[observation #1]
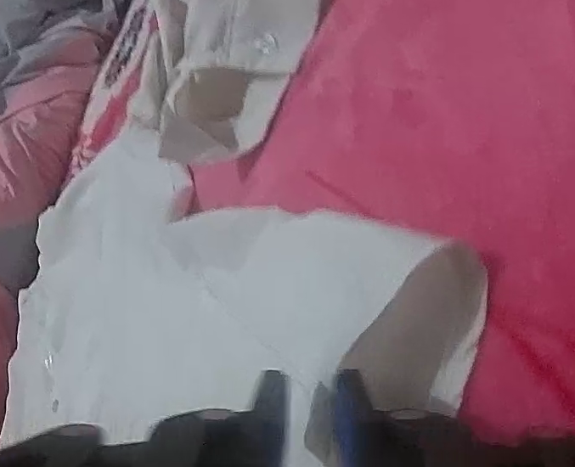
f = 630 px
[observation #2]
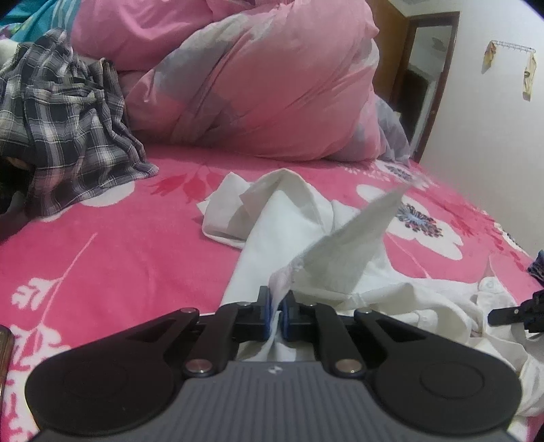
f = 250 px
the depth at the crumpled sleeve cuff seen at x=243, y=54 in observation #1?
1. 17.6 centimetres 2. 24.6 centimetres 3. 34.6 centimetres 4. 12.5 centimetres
3. 34.6 centimetres
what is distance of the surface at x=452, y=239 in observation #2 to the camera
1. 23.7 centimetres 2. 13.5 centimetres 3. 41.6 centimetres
3. 41.6 centimetres
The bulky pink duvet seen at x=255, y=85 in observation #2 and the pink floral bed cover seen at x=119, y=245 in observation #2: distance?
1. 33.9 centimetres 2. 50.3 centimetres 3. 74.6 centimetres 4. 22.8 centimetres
1. 33.9 centimetres
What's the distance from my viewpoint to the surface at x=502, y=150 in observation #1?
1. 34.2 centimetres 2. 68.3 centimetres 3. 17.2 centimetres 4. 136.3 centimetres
3. 17.2 centimetres
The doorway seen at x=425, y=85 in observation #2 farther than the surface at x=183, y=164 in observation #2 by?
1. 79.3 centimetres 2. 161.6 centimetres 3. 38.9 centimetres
2. 161.6 centimetres
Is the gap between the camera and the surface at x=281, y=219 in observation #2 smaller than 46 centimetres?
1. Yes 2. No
1. Yes
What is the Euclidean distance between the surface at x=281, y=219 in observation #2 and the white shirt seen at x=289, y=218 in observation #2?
0.8 centimetres.
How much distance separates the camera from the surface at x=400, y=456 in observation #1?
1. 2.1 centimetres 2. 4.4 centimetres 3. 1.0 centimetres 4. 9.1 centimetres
4. 9.1 centimetres
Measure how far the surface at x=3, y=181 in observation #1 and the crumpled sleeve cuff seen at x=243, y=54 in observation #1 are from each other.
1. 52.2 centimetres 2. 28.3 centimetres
1. 52.2 centimetres
